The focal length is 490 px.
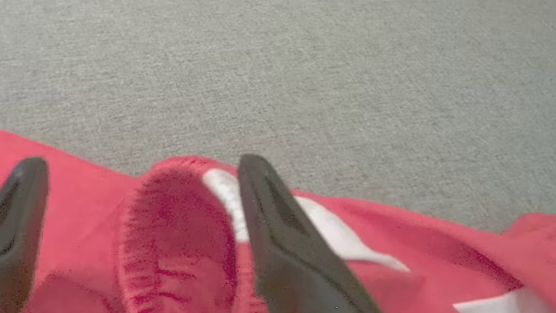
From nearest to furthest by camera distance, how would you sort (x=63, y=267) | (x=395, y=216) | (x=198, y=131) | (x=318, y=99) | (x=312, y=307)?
(x=312, y=307)
(x=63, y=267)
(x=395, y=216)
(x=198, y=131)
(x=318, y=99)

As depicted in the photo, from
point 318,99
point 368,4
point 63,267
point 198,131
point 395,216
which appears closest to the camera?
point 63,267

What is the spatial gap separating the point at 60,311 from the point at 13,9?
174 mm

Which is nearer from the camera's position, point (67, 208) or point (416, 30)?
point (67, 208)

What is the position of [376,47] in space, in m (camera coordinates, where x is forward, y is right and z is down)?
(0.316, 0.057, -0.066)

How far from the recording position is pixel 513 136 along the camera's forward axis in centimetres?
31.7

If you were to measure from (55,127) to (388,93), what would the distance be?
0.602 ft

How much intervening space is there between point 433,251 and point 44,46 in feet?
0.65

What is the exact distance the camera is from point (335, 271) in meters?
0.08

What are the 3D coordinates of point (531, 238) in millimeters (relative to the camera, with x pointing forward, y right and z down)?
(249, 107, 35)

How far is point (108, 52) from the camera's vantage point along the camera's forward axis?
239 millimetres

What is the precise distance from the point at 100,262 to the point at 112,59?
0.12 meters

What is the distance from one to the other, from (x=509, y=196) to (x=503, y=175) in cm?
1.2

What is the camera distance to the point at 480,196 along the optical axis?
27.9 centimetres

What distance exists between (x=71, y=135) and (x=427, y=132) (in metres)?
0.19

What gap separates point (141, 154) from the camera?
0.693ft

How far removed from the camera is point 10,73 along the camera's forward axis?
209 millimetres

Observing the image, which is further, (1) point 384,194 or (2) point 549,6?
(2) point 549,6

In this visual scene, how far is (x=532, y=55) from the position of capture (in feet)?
1.23

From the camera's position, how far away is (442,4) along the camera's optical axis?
0.38 metres

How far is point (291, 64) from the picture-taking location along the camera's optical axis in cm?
28.0

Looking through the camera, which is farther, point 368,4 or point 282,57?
point 368,4

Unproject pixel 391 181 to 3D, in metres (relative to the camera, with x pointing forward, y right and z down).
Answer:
(0.259, 0.052, 0.012)
